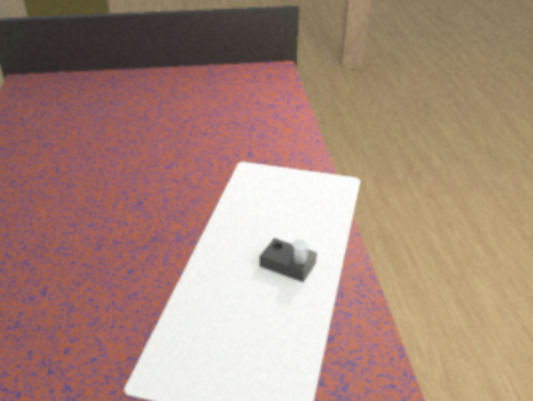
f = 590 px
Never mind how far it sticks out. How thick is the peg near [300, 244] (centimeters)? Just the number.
2.7
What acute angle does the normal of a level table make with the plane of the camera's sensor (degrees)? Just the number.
36
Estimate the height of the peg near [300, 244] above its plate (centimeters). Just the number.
3.3
